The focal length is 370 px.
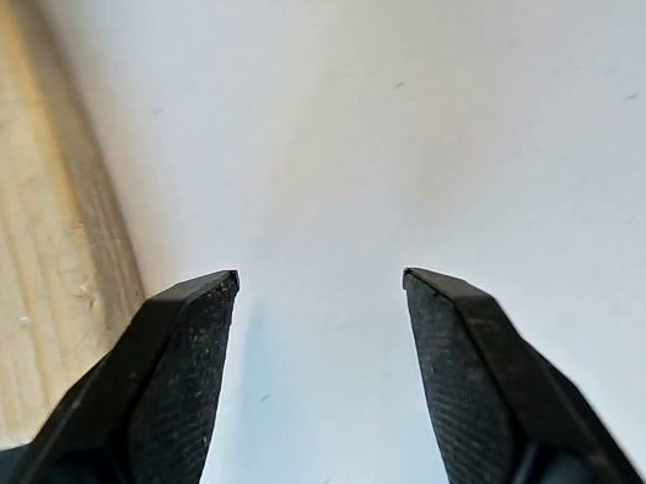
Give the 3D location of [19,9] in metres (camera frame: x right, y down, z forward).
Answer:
(-0.112, -0.086, 0.135)

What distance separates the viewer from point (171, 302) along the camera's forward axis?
7.0cm

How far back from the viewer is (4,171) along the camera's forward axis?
0.122 meters

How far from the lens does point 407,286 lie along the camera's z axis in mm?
94

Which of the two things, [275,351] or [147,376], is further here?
[275,351]

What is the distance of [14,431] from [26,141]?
93 millimetres

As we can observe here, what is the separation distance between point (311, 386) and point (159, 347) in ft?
0.205

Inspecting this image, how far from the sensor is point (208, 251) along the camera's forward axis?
0.126m

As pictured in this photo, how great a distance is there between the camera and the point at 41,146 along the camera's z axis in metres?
0.121

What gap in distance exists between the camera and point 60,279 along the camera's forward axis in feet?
0.371

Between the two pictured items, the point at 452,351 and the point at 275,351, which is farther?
the point at 275,351

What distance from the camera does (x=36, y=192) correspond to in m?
0.119

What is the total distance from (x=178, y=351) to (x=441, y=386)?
0.052 m

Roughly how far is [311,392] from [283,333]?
0.020 m

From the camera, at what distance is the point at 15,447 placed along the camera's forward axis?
10.9cm

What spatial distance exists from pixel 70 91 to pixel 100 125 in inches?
0.69

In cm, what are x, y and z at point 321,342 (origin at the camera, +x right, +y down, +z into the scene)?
(-0.1, 3.1, 11.4)

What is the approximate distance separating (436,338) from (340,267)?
0.046 meters

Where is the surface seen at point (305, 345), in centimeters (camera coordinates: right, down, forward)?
(-0.6, 3.2, 11.4)

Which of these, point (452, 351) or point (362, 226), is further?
point (362, 226)

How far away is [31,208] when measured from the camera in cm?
11.8
